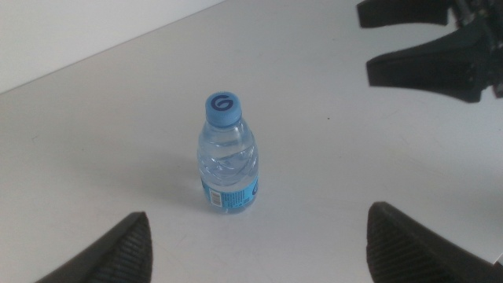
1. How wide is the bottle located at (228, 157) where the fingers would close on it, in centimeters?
6.2
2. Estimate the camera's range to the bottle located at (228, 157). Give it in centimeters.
33.8
